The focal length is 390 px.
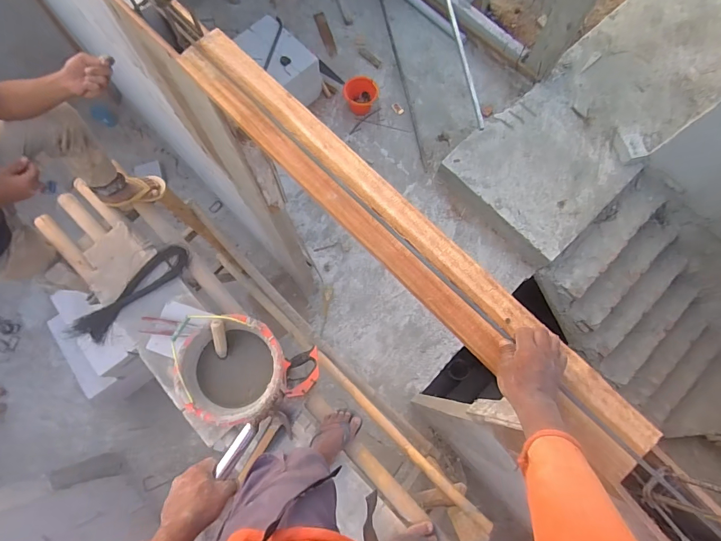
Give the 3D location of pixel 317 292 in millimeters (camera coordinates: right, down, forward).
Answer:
(-302, 159, 2760)

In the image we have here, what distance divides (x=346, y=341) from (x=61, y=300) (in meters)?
1.682

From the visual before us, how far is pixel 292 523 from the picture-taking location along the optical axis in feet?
1.721

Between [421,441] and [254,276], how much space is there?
1187 millimetres

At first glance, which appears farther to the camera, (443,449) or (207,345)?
(443,449)

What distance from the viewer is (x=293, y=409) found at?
120.9 cm

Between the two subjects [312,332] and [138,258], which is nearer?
[138,258]

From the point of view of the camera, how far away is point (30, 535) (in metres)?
1.678

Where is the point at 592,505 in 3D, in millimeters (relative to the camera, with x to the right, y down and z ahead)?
(226, 229, 380)

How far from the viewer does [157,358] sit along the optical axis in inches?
48.24

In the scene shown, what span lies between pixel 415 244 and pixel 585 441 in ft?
1.302

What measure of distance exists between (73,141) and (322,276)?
1.852m

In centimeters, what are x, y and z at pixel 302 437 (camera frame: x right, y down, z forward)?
(-17.4, 50.2, 117.2)

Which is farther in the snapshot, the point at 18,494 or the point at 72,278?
the point at 18,494

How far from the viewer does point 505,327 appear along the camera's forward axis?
0.626m

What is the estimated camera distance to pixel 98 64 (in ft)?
2.899

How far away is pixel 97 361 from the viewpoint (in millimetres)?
2123

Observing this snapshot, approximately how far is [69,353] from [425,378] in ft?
6.953

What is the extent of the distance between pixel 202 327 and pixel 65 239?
697mm

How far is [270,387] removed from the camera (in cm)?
106.3

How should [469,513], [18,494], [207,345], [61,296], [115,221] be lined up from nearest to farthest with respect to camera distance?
[207,345] → [469,513] → [115,221] → [18,494] → [61,296]

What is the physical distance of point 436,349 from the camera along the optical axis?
2.629 m

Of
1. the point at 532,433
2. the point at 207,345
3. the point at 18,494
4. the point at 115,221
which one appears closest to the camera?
the point at 532,433
